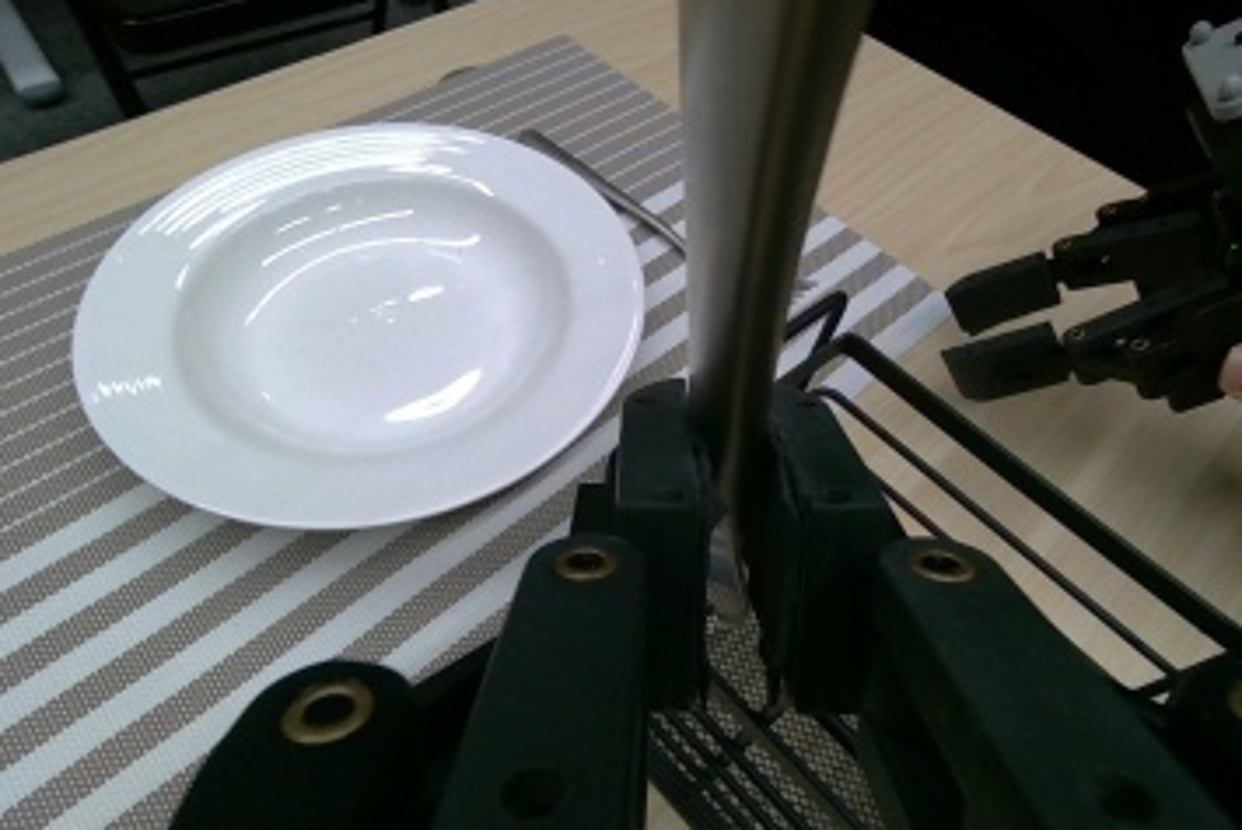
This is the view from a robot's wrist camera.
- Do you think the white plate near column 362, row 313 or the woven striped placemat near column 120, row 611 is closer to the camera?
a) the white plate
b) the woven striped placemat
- b)
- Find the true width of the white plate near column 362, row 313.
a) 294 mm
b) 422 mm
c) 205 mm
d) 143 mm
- c)
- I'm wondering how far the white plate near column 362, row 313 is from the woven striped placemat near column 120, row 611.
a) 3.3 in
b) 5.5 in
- b)
